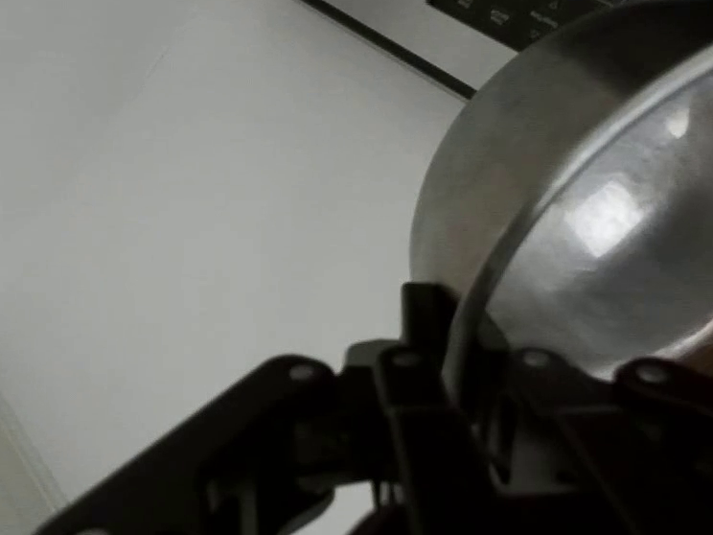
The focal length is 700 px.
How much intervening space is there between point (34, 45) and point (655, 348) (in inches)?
22.33

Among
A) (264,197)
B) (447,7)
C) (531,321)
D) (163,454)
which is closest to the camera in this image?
(163,454)

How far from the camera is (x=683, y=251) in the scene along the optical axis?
22.9 centimetres

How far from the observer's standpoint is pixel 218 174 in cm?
61.3

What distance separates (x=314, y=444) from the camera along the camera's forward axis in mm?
120

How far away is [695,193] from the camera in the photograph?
222mm

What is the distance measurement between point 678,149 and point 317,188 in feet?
1.209

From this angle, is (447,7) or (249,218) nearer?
(447,7)

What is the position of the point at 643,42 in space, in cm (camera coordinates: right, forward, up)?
(5.4, 13.6, 4.3)

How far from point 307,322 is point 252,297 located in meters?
0.056

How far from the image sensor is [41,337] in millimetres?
678

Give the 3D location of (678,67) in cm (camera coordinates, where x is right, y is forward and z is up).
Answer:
(5.4, 12.1, 3.4)

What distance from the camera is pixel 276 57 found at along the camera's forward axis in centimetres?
60.9

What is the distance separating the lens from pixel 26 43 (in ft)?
1.934

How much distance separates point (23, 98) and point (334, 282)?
13.27 inches

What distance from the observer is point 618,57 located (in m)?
0.137

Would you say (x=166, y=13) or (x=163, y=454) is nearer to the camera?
(x=163, y=454)

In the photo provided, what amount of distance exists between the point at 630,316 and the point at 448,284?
108mm

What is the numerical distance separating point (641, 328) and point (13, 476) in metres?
0.567

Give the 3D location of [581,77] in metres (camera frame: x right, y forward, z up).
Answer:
(0.044, 0.141, 0.038)

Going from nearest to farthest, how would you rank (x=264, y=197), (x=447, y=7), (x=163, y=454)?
(x=163, y=454) < (x=447, y=7) < (x=264, y=197)

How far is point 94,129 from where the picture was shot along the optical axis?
679 mm

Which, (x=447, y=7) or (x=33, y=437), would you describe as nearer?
(x=447, y=7)
